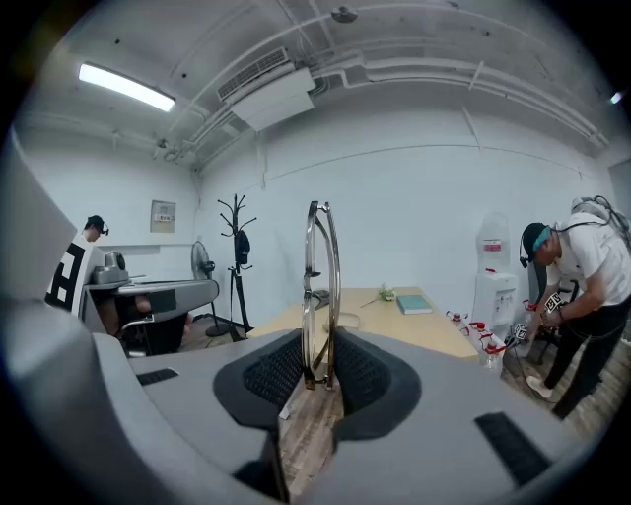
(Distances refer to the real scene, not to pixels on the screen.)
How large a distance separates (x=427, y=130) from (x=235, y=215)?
2535 mm

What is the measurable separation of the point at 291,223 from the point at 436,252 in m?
1.766

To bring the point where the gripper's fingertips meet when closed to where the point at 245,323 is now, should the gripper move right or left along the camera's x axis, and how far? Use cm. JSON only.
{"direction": "left", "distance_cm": 77.7}

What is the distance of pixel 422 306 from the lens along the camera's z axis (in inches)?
33.56

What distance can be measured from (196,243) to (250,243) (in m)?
1.047

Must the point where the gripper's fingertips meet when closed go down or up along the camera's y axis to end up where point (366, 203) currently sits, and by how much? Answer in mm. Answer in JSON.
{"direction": "up", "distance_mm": 618}

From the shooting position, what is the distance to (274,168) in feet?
6.858

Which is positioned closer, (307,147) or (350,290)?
(350,290)

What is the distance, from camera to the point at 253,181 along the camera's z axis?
2.223 m

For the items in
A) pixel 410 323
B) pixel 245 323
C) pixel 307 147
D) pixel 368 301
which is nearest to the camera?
pixel 410 323

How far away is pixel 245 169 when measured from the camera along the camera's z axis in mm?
2305

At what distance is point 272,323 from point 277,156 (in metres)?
2.345

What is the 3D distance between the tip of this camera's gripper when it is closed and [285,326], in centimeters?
77.9

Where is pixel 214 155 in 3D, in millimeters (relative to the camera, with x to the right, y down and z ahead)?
(-2273, -2159, 2552)

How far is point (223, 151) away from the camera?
8.245 feet

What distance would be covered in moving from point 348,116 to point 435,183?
1488 millimetres

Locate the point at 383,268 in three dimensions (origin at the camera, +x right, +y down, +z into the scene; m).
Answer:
(0.710, 0.168, 1.547)

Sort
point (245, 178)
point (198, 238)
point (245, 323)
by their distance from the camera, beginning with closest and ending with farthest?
point (245, 323)
point (245, 178)
point (198, 238)

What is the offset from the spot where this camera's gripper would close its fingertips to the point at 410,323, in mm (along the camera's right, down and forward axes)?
(537, 345, 622)

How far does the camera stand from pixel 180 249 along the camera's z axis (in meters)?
2.481

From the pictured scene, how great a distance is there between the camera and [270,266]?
6.874ft

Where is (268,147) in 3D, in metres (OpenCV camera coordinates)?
(-0.831, -1.794, 2.155)

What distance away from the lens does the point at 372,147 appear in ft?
5.125

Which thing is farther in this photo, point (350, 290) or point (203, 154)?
point (203, 154)

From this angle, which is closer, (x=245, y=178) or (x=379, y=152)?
(x=379, y=152)

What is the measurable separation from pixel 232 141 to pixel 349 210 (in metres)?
2.761

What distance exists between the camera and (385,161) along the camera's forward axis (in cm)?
151.2
